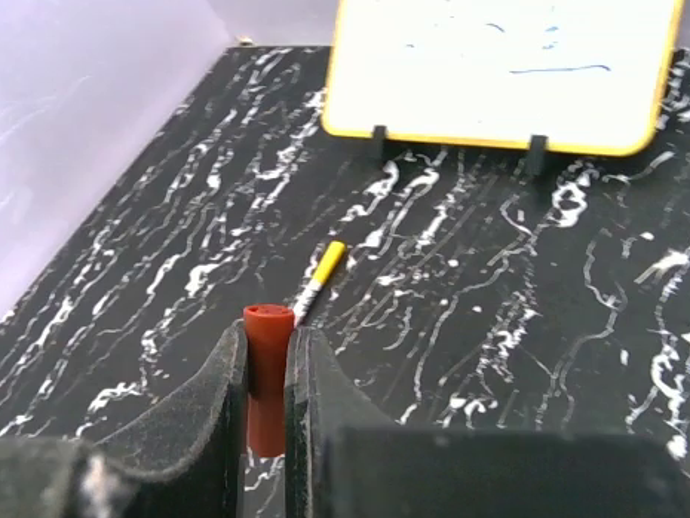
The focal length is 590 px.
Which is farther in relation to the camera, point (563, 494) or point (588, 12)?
point (588, 12)

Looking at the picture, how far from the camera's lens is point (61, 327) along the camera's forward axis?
2.059 ft

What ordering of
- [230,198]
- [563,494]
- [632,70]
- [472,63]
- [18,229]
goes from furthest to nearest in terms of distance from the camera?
[18,229] → [230,198] → [472,63] → [632,70] → [563,494]

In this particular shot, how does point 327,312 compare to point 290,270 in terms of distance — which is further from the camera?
point 290,270

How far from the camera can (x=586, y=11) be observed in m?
0.455

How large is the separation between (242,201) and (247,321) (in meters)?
0.502

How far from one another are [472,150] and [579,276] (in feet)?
0.546

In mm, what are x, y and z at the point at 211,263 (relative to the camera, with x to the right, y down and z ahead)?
(-136, 5, 587)

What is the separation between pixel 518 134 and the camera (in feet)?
1.566

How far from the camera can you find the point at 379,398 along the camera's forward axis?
42.3 cm

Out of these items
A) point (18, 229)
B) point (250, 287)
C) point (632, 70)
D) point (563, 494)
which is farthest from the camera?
point (18, 229)

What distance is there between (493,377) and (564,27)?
0.275 m

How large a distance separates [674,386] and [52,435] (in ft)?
1.685

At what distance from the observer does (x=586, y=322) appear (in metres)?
0.397

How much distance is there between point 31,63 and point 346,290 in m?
0.492

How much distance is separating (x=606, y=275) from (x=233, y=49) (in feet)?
2.097

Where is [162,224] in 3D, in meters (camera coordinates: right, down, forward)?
(-0.210, -0.039, 0.660)

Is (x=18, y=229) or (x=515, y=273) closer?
(x=515, y=273)

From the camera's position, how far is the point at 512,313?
1.382 feet

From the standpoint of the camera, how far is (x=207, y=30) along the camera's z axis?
2.783 feet

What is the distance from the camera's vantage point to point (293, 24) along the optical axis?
78.3cm

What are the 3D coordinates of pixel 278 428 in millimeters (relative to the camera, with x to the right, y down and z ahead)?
(-17, 43, 147)

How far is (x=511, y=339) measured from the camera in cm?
41.1
